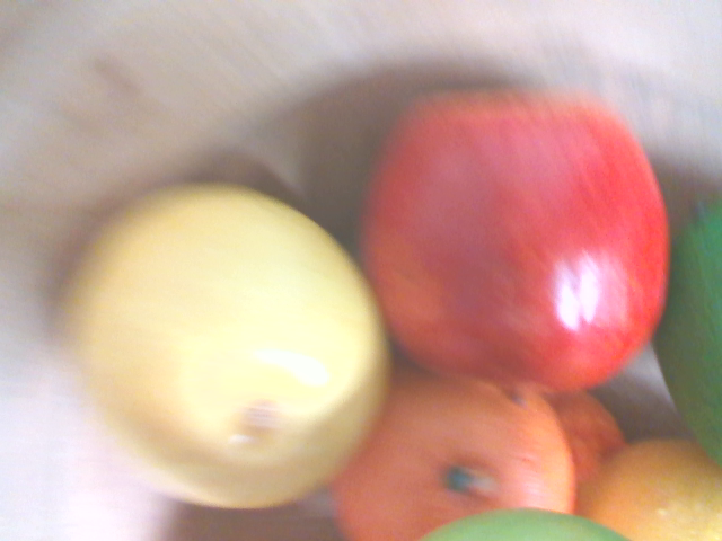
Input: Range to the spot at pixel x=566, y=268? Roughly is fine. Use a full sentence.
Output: The spot at pixel x=566, y=268 sits 15 cm from the camera.
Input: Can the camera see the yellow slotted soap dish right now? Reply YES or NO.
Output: NO
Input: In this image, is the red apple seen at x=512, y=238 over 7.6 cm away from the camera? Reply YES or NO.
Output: YES
